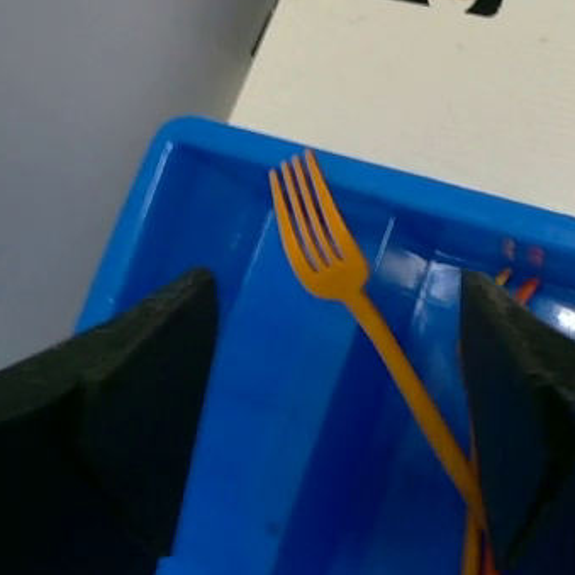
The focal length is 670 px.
Give the straight-line distance between the blue tray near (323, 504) and the tool tip.

The fingertips are 5.2 in from the blue tray.

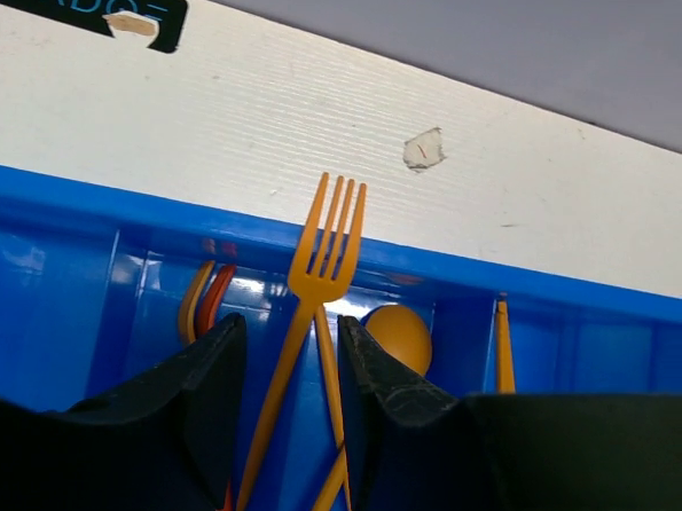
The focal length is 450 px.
Give the straight-line distance between the blue tray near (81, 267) and the tool tip.

The fingertips are 5.3 in from the blue tray.

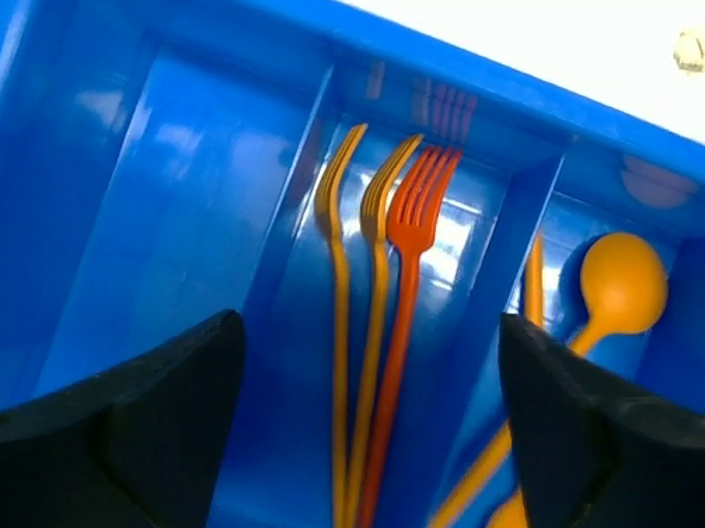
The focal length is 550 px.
Give the straight-line distance between the orange utensil near (414, 214) and the tool tip.

The fingertips are 3.2 in from the orange utensil near (414, 214).

